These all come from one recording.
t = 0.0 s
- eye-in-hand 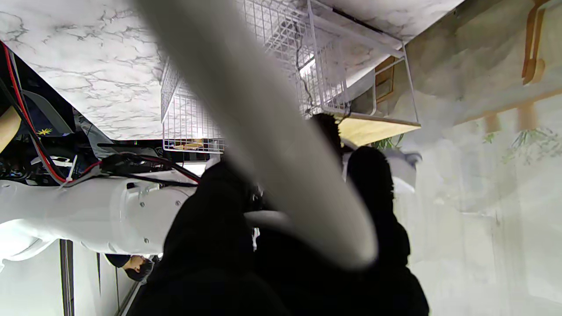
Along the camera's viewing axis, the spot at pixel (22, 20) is 33.2 cm out.
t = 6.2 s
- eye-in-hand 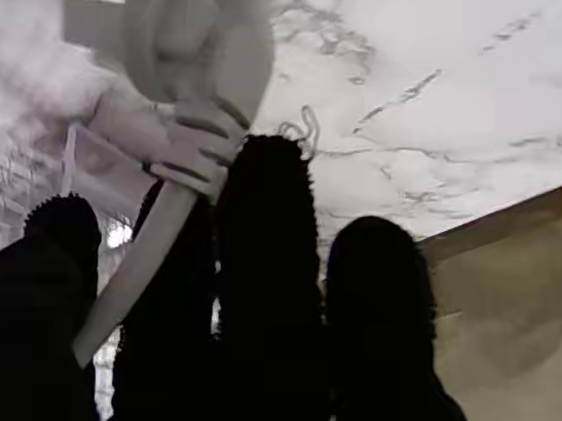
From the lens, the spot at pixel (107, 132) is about 28.6 cm away.
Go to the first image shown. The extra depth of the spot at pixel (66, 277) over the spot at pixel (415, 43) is 214.6 cm.
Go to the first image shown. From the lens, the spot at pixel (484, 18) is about 54.4 cm away.
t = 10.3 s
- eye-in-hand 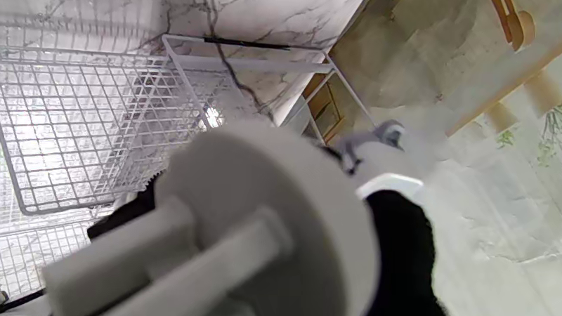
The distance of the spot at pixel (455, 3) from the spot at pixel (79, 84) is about 55.2 cm.
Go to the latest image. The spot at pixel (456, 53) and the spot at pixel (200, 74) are 42.1 cm apart.
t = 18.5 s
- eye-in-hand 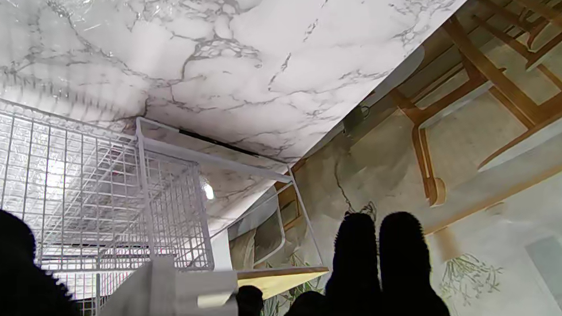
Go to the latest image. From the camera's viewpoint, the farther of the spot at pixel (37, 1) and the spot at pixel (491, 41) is the spot at pixel (491, 41).
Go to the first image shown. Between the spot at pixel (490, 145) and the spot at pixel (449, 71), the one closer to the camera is the spot at pixel (490, 145).
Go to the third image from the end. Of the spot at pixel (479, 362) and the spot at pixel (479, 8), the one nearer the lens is the spot at pixel (479, 8).
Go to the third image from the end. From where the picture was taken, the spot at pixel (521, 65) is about 28.1 cm away.
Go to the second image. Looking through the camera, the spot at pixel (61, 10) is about 21.8 cm away.
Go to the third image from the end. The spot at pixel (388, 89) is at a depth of 28.4 cm.
